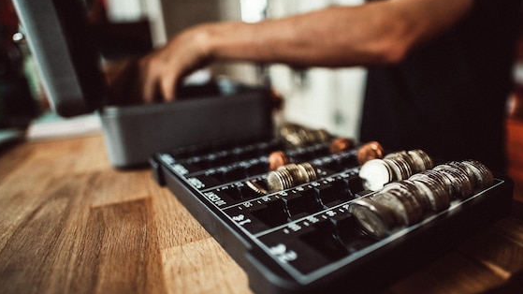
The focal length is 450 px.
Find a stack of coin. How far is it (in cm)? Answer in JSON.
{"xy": [418, 195], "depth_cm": 28.8}
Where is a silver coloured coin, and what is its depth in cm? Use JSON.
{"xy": [375, 174], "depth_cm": 35.1}
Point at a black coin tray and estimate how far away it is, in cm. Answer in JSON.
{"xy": [311, 226], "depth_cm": 28.0}
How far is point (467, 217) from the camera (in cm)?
29.8
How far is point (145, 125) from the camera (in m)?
0.513
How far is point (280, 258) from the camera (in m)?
0.249
